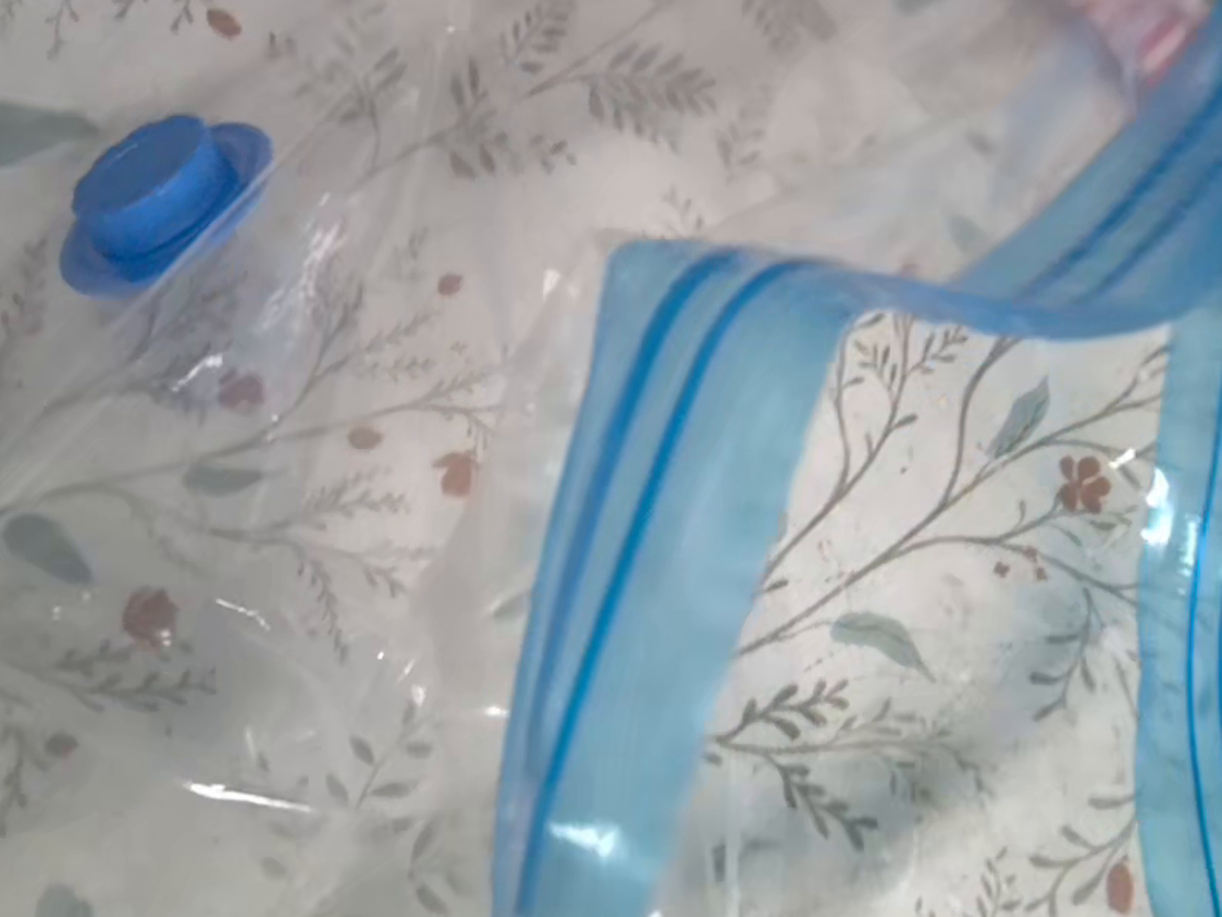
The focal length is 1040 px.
Input: Give me the longest visible dimension of the round blue valve cap.
Output: 5.6 centimetres.
Input: i need the depth for the round blue valve cap
Output: 23.6 centimetres.
